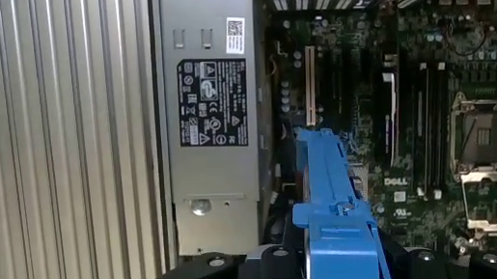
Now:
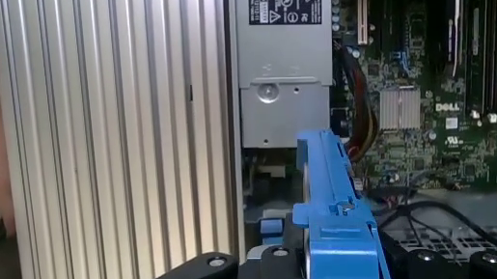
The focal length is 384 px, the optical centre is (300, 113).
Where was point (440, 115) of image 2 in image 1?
[388, 189]
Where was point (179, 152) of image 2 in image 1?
[141, 218]
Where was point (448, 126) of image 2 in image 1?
[396, 200]
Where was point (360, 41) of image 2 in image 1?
[308, 123]
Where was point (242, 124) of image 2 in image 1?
[177, 234]
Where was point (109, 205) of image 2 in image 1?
[75, 268]
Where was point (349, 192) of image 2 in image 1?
on the gripper
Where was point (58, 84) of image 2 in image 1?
[25, 155]
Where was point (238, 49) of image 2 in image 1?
[171, 168]
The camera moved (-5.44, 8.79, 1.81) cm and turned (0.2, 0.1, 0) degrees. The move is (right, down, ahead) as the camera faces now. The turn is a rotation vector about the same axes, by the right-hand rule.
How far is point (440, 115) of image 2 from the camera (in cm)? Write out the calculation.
Match in image 1: (388, 189)
Lens distortion: small
Without the rotation = (388, 189) rotated by (-0.2, -0.1, 0) degrees = (387, 190)
Parallax in y = 190 - 115 = 75 px
Pixels from centre = 190 - 113 = 77 px
Depth = (focal length × move down - pixels from centre × move ahead) / parallax = (384 × 8.79 - 77 × 1.81) / 75 = (3375.36 - 139.37) / 75 = 3235.99 / 75 = 43.1 cm
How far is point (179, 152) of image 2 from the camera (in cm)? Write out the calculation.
Match in image 1: (141, 218)
Lens distortion: small
Without the rotation = (141, 218) rotated by (-0.2, -0.1, 0) degrees = (140, 220)
Parallax in y = 220 - 152 = 68 px
Pixels from centre = 220 - 113 = 107 px
Depth = (focal length × move down - pixels from centre × move ahead) / parallax = (384 × 8.79 - 107 × 1.81) / 68 = (3375.36 - 193.67) / 68 = 3181.69 / 68 = 46.8 cm
